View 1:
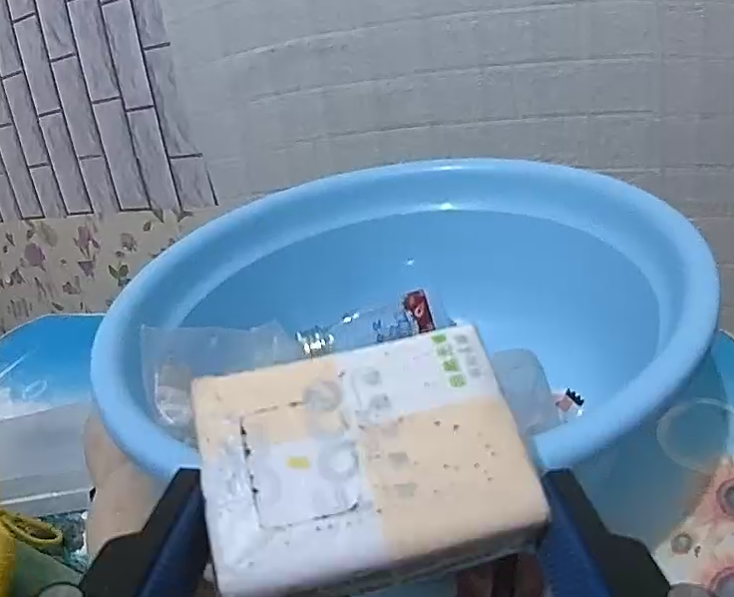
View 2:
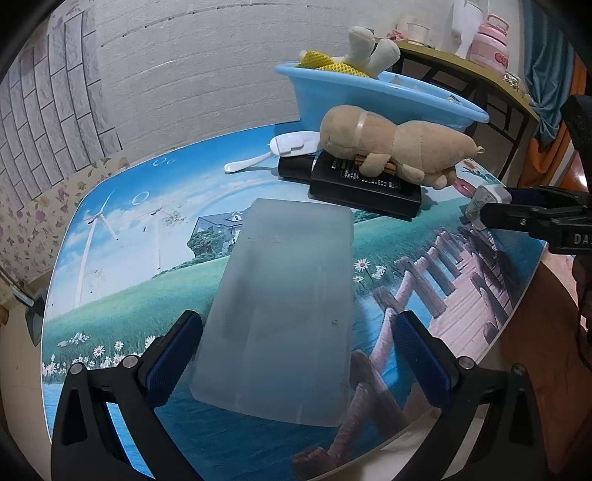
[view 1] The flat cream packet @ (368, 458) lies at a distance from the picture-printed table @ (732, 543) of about 7.2 inches.
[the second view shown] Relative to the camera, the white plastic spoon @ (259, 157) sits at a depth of 8.1 inches.
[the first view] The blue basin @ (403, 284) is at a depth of 13.9 inches.
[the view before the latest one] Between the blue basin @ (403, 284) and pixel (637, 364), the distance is 6.2 inches.
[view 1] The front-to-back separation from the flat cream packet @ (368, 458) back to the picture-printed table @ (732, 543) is 3.4 inches.
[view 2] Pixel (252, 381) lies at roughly 3.7 inches from the camera.
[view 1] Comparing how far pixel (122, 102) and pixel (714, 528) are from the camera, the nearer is pixel (714, 528).
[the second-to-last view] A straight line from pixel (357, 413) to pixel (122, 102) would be 38.7 inches long.
